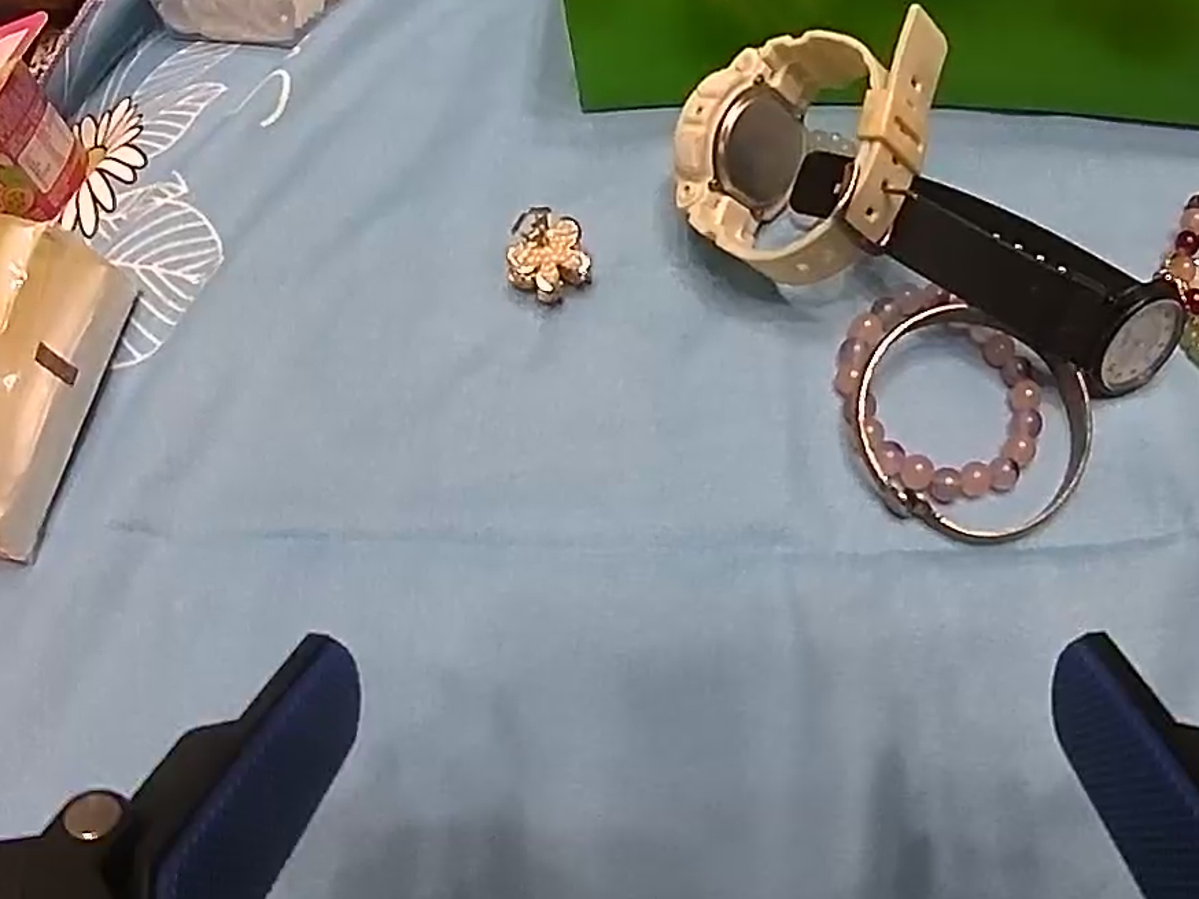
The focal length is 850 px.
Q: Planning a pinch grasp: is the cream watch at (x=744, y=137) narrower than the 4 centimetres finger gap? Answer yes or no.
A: No
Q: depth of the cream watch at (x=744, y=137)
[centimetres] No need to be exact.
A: It's 21 centimetres away.
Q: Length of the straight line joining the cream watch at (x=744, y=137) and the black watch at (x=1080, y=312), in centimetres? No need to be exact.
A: Around 9 centimetres, point to point.
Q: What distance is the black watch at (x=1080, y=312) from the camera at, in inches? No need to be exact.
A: Approximately 7 inches.
